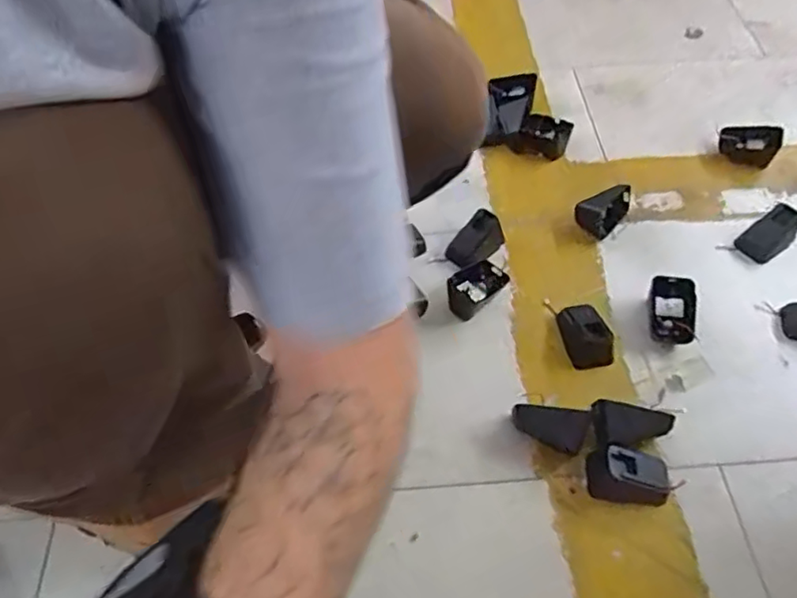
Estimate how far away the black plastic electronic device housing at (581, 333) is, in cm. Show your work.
Edges: (577, 305), (597, 367)
True size ≈ 6.7 cm
Size in pixels = √((597 − 577)² + (367 − 305)²) = 65 px
Focal length ≈ 620 px
Distance from the camera = focal length × true size ÷ size in pixels = 620 × 6.7 ÷ 65 = 63.9 cm
